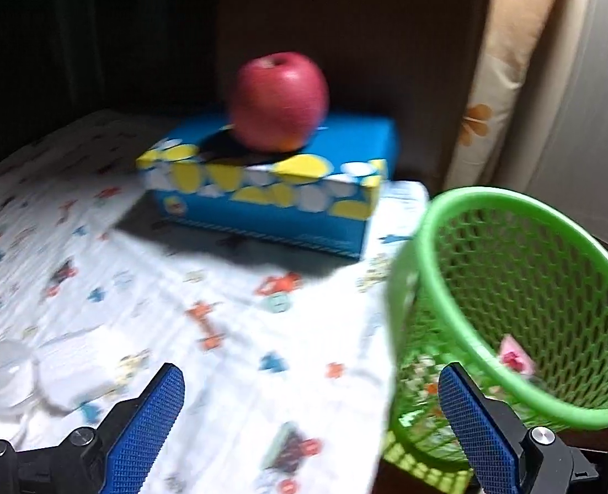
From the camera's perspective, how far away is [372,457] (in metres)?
0.179

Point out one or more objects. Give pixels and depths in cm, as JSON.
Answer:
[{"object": "blue tissue box", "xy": [271, 185], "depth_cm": 26.8}, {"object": "red apple", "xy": [279, 99], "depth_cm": 23.9}, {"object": "patterned tablecloth", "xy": [176, 296], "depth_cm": 27.7}]

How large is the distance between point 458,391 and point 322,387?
0.137m

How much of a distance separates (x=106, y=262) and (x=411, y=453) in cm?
41.0

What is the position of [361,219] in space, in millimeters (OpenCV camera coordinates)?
(46, -22, 270)

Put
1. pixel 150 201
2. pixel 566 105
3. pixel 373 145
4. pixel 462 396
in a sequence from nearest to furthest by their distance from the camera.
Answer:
pixel 462 396, pixel 373 145, pixel 150 201, pixel 566 105

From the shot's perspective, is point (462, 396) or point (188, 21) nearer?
point (462, 396)

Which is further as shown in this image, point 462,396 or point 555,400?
point 555,400

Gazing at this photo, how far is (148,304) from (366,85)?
315mm

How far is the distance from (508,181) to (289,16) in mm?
593

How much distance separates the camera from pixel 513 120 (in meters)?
0.664

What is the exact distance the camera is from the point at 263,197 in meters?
0.276

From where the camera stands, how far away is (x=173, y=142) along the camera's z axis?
1.016 feet

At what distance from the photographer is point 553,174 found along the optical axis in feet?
1.630

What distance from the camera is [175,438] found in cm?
18.7

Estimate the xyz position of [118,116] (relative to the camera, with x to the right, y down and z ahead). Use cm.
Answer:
(-39.1, -28.4, 60.6)

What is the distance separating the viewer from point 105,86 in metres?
0.634

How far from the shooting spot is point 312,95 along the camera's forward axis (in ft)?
0.827
